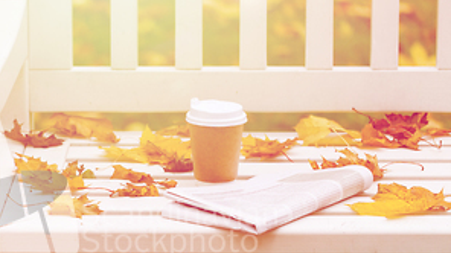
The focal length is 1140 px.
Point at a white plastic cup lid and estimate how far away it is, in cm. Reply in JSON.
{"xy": [215, 113], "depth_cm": 164.0}
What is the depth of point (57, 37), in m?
2.109
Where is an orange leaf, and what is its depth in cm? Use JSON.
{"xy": [403, 201], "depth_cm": 155.0}
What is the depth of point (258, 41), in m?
2.110
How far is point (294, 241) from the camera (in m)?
1.504
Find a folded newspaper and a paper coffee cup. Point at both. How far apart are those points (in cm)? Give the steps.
Folded newspaper: at (265, 198), depth ≈ 155.4 cm
Paper coffee cup: at (215, 139), depth ≈ 164.0 cm
Offset in the image plane ≈ 10.4 cm
Depth offset = 164.0 − 155.4 = 8.6 cm
Straight-line distance = √(offset in the image plane² + depth offset²) = √(10.4² + 8.6²) = 13.5 cm
